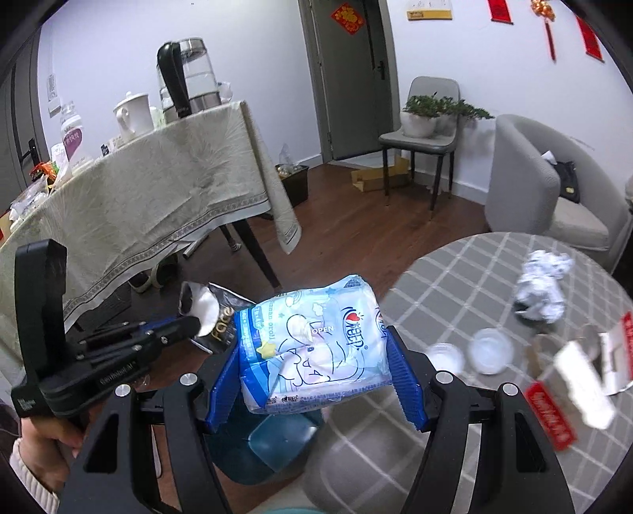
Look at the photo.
From this vantage point, how far off is the spot at pixel (465, 257)? Roughly is fine. Say it as you would aloud. Answer: two hundred forty-nine millimetres
Who's farther from the camera here, the spot at pixel (332, 413) or the spot at pixel (440, 300)? Answer: the spot at pixel (440, 300)
Need to know if the spot at pixel (149, 380) is further from the camera than the spot at pixel (404, 287). Answer yes or no. Answer: yes
From the camera, how far is the spot at pixel (323, 248)? Roughly is fine. Say it as you would aloud. Answer: one thousand one hundred eighty-eight millimetres
